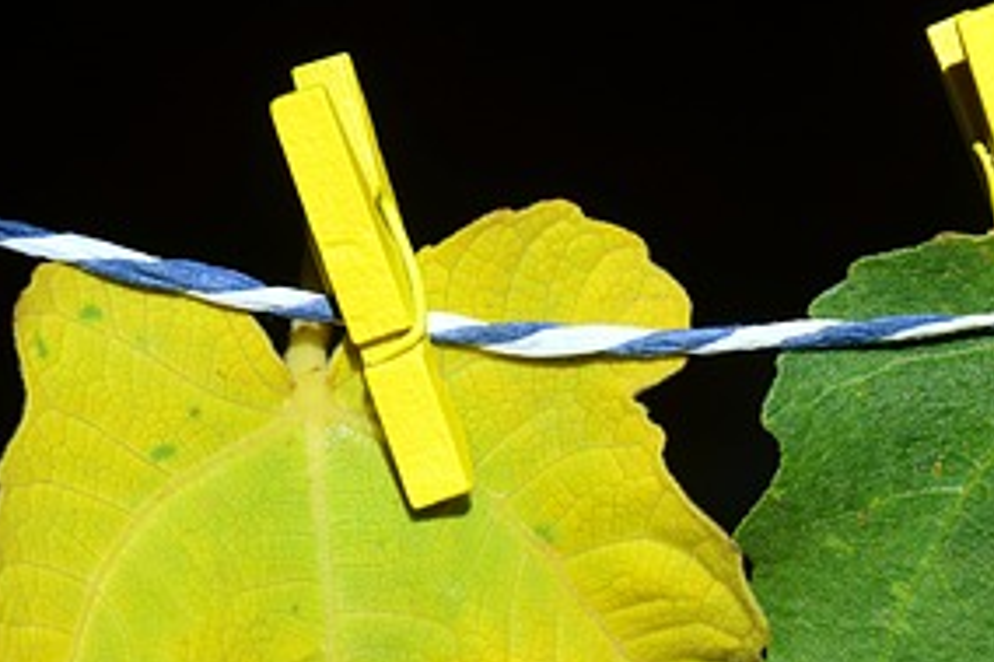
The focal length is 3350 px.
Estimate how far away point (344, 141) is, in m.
0.246
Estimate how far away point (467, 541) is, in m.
0.265
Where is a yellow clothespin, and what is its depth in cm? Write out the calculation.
Pixel: (372, 274)
Endpoints: (306, 64), (442, 499)
Size in pixels = sqrt((442 - 306)^2 + (499 - 64)^2) = 456 px
True size: about 3.4 cm
Depth = focal length * true size / size in pixels = 3350 * 3.4 / 456 = 25.0 cm
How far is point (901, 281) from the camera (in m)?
0.260
